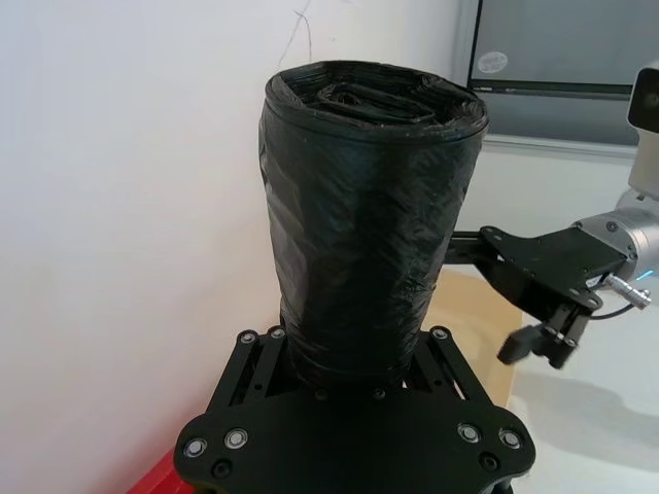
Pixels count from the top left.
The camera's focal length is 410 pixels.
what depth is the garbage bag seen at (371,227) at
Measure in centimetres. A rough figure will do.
Somewhere near 8 centimetres.

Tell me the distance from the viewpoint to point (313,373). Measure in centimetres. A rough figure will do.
Its depth is about 12 centimetres.

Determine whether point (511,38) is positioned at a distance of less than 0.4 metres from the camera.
No

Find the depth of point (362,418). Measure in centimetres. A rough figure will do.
About 11 centimetres from the camera.

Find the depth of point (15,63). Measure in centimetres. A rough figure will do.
That's 21 centimetres.

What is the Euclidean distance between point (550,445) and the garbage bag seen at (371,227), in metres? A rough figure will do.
They're about 0.46 metres apart.

